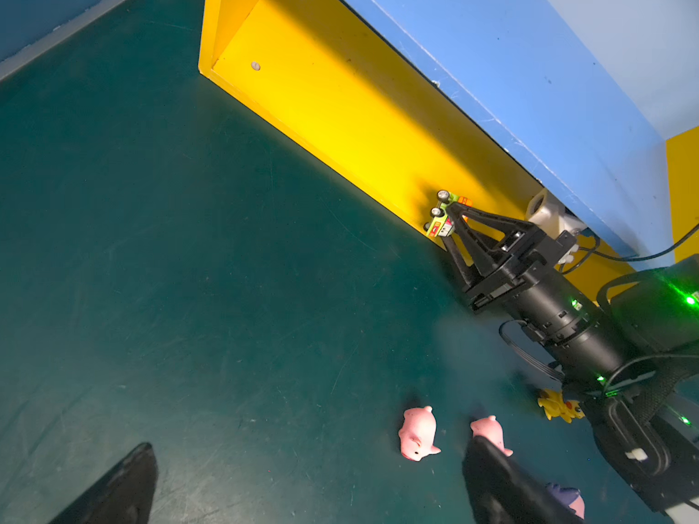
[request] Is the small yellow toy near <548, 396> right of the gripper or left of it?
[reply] The small yellow toy near <548, 396>? right.
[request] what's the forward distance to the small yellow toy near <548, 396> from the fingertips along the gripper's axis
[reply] Approx. 21.8 cm.
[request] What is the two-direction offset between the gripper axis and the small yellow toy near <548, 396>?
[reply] Move 30.3 cm to the right and 21.7 cm down.
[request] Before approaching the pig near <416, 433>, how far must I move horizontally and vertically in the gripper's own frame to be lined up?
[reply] To line the gripper up with the pig near <416, 433> in its own frame, it should move 10.2 cm to the right and 17.0 cm down.
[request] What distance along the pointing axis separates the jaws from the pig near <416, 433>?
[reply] 13.4 cm forward.
